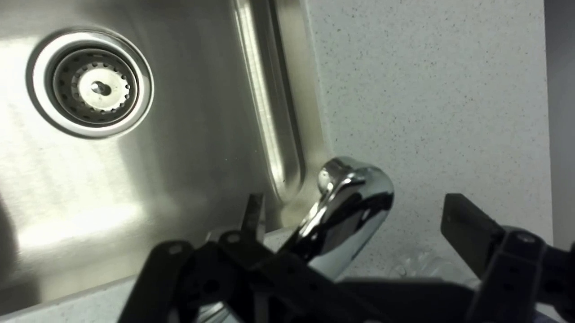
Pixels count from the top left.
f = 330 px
- How far away does pixel (173, 247) sit from the point where this was shot?
- 106 millimeters
- Depth estimate for pixel (404, 40), please.
- 286 millimeters
- How far away does pixel (16, 258) sit from the point where this was shot?
- 349 millimeters
- Of pixel (357, 127) and pixel (197, 150), is the latter farther from the camera? Reply YES or NO.
- YES
- Work out how far pixel (440, 63) is from the camera's viewpoint.
- 300 millimeters
- Estimate how far from the lens pixel (319, 36) is.
- 264 millimeters
